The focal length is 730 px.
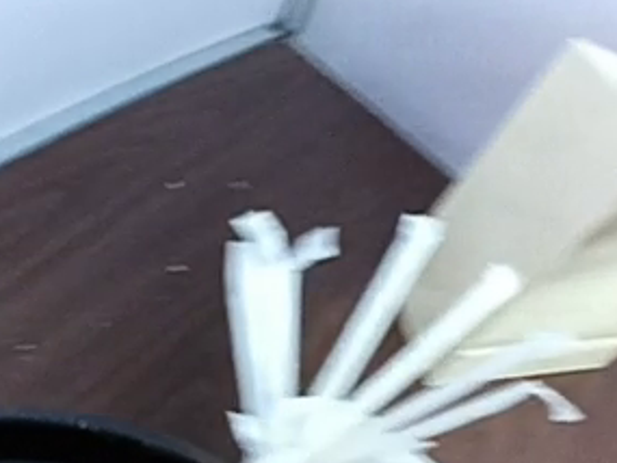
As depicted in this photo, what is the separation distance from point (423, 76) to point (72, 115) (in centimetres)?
38.9

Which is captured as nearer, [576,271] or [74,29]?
[576,271]

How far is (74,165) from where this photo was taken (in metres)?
0.578

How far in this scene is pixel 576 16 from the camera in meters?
0.665

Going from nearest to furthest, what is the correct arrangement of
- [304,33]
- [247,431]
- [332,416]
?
[247,431] < [332,416] < [304,33]

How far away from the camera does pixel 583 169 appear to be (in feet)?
1.456

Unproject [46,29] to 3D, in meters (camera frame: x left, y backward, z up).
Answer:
(0.205, -0.537, 0.162)

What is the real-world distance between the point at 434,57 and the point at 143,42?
0.315 metres

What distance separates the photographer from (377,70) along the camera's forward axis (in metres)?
0.834

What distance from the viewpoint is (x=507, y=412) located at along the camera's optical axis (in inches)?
22.99

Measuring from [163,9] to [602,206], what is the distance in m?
0.428

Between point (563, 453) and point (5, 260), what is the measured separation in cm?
47.8

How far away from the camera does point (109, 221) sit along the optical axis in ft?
1.823

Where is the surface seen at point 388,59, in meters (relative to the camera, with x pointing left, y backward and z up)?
(-0.090, -0.820, 0.198)

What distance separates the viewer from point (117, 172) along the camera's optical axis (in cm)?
59.1

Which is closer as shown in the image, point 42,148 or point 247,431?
point 247,431

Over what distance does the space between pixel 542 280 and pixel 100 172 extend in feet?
1.167

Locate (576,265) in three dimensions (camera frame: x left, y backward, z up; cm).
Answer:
(-18.2, -47.3, -2.1)

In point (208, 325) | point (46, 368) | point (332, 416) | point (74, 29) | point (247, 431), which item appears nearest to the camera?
point (247, 431)

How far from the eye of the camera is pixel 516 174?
0.495 metres

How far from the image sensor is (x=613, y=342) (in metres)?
0.609

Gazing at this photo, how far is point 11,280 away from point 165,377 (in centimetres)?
13.1

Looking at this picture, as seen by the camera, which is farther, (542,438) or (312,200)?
(312,200)
